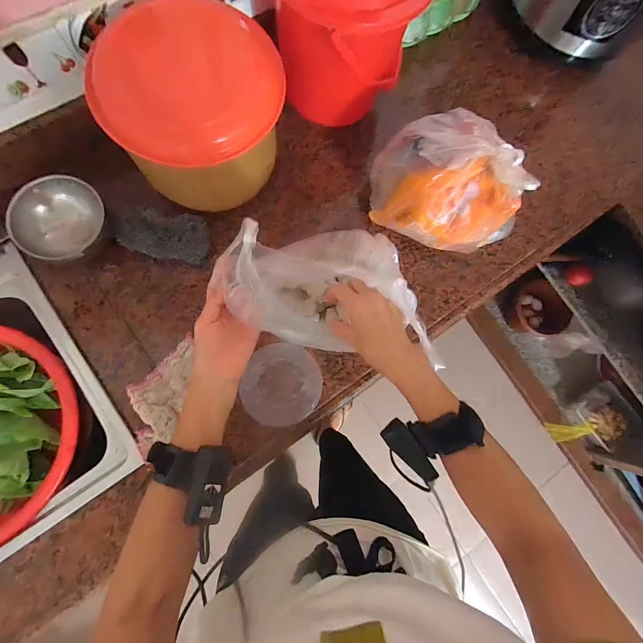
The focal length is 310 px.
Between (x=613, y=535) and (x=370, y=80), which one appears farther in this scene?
(x=613, y=535)

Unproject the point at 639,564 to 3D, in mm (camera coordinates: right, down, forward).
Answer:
(1168, 891, 1150)

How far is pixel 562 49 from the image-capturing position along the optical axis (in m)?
0.615

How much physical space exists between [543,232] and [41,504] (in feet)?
3.020

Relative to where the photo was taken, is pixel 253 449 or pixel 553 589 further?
pixel 253 449

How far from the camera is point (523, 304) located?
119.1cm

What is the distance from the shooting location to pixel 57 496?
0.449 m

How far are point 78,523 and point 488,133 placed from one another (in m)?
0.774

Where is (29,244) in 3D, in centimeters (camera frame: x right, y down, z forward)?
(-41.4, -10.9, 44.3)

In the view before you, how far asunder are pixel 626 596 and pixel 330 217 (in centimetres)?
181.5

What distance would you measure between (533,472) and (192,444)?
1474 millimetres

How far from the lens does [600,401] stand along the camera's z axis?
1084 millimetres

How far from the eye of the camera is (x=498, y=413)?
1.328 m

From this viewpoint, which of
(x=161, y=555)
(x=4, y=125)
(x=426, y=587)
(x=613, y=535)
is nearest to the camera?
(x=426, y=587)

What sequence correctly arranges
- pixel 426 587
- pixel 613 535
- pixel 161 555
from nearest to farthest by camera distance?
pixel 426 587 < pixel 161 555 < pixel 613 535

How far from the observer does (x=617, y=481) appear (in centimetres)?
112.7

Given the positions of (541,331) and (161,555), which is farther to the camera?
(541,331)

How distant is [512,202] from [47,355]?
2.315 ft

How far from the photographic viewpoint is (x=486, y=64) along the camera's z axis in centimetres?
64.1

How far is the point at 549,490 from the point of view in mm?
1266

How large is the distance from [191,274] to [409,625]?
0.494 meters

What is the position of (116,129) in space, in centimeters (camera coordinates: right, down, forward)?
(-24.3, -22.8, 37.1)

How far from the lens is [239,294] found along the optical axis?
15.14 inches
